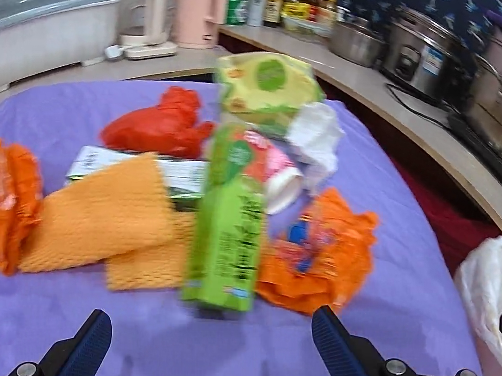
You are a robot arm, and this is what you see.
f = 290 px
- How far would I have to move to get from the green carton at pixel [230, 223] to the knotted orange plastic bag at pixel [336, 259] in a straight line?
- 10.0 centimetres
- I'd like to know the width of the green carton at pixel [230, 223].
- 4.9 centimetres
